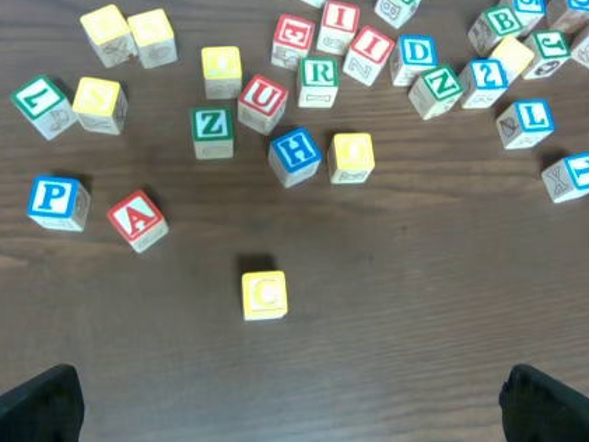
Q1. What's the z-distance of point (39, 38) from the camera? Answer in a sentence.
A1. Measured from the camera, point (39, 38) is 38.4 cm away.

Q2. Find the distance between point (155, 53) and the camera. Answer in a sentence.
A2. The distance between the lens and point (155, 53) is 37.5 cm.

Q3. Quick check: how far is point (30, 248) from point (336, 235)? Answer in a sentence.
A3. The segment joining point (30, 248) and point (336, 235) has a length of 23.1 cm.

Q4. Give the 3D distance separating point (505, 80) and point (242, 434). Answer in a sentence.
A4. As the crow flies, point (505, 80) to point (242, 434) is 35.5 cm.

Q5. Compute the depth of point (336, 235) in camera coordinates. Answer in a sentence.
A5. Point (336, 235) has a depth from the camera of 36.3 cm.

